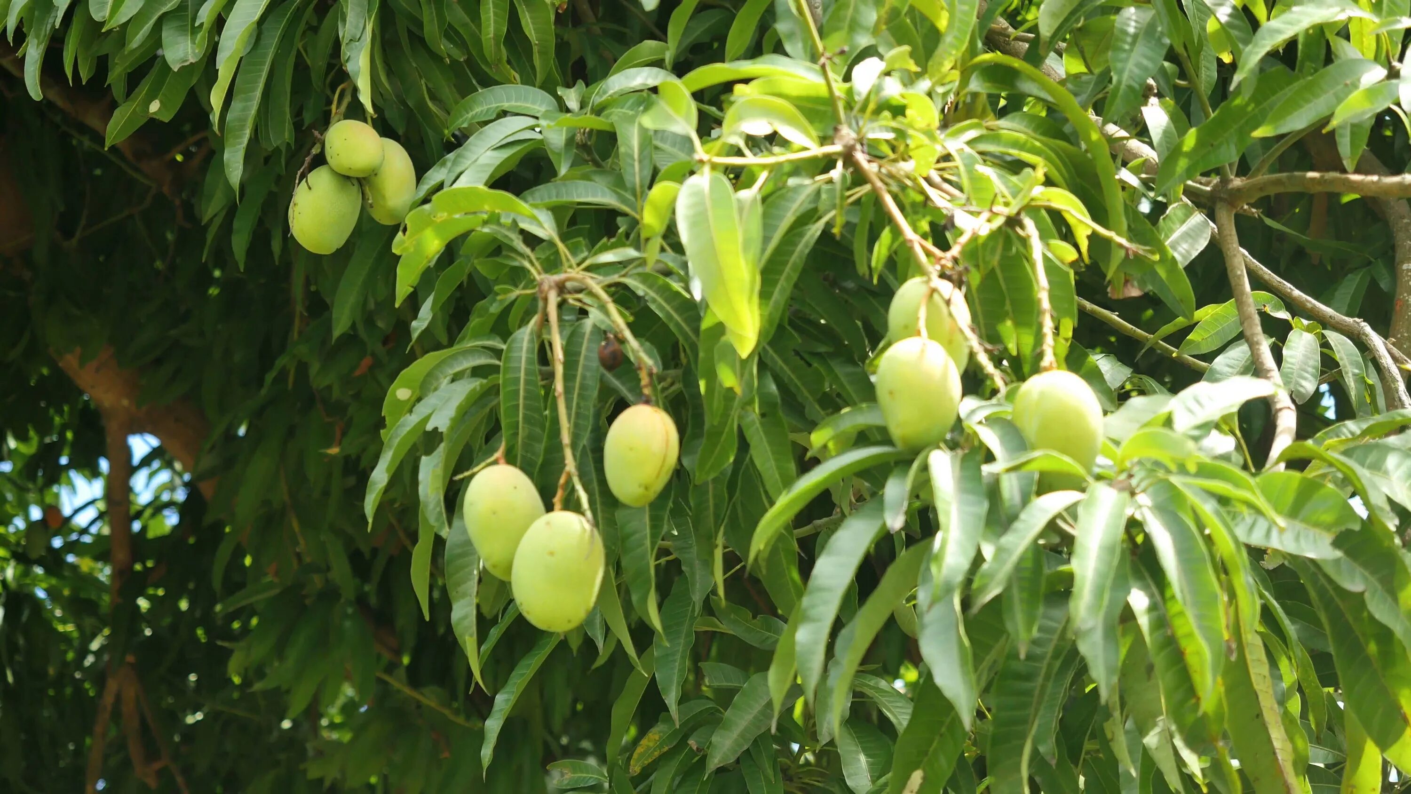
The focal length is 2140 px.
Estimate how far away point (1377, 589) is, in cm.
164.7
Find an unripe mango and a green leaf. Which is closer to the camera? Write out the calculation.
Unripe mango: at (500, 515), depth ≈ 175.1 cm
Green leaf: at (1099, 581), depth ≈ 148.3 cm
Comparison: 148.3 < 175.1
Closer to the camera: green leaf
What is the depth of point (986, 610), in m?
1.666
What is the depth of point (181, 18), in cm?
240.3
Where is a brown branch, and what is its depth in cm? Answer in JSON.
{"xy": [1255, 332], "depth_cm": 199.4}
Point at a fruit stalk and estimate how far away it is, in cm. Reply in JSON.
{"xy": [924, 261], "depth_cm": 161.3}
